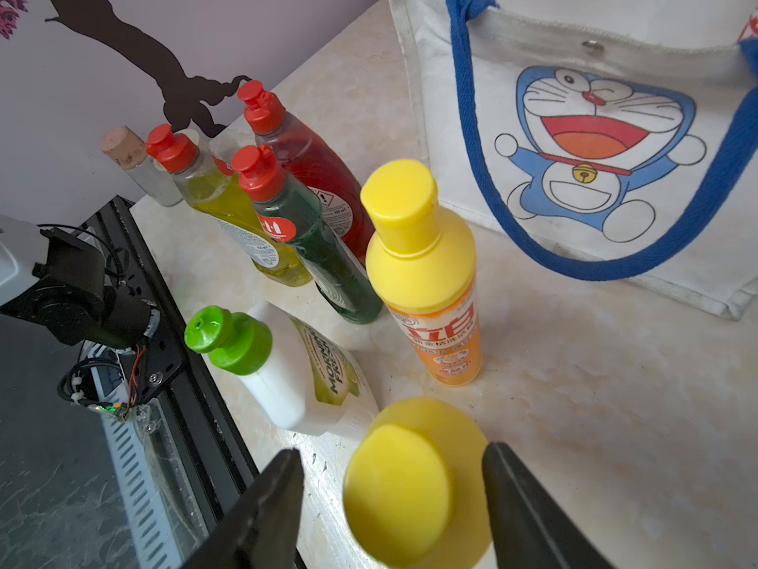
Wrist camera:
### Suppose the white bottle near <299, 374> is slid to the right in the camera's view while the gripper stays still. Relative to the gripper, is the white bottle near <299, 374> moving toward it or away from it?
toward it

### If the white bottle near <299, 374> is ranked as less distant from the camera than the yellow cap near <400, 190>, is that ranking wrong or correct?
wrong

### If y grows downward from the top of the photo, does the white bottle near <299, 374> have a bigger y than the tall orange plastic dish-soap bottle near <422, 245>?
yes

